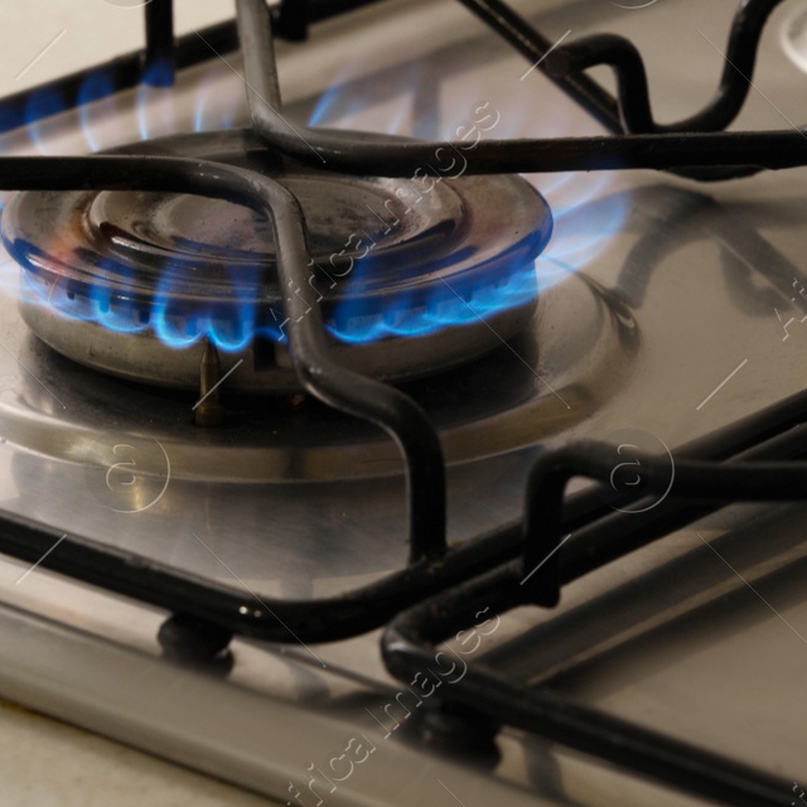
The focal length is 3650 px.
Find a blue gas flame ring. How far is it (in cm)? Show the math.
Pixel: (228, 289)
Edges: (23, 276), (540, 256)
Size in the image = sqrt((540 - 23)**2 + (276 - 256)**2) = 517 px
Actual size ~ 9.7 cm
Distance from the camera = focal length * actual size / size in the image = 3650 * 9.7 / 517 = 68.5 cm
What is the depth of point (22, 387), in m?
0.679
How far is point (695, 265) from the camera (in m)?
0.747
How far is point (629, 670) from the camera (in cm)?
61.0
